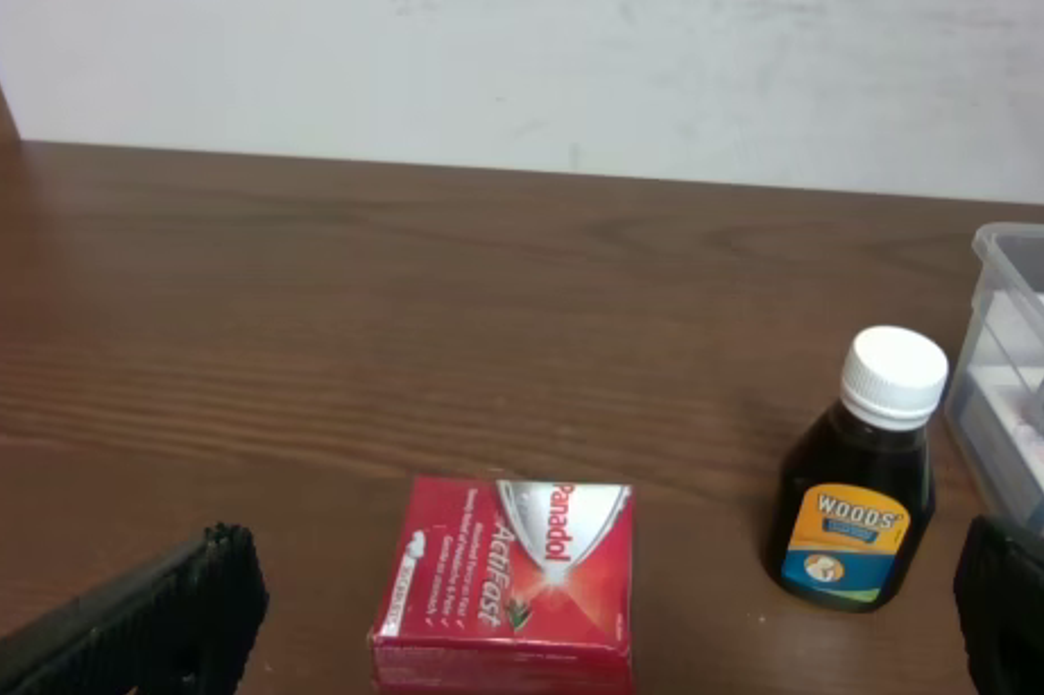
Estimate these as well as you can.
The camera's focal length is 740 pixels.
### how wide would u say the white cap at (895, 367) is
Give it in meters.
about 0.029 meters

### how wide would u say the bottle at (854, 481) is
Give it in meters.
about 0.046 meters

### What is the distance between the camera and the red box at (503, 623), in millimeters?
about 238 millimeters

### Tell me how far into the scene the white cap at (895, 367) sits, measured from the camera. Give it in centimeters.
about 22.9 centimeters

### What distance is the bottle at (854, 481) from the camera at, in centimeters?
about 24.5 centimeters

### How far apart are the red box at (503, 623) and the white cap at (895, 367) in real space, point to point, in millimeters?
about 149 millimeters

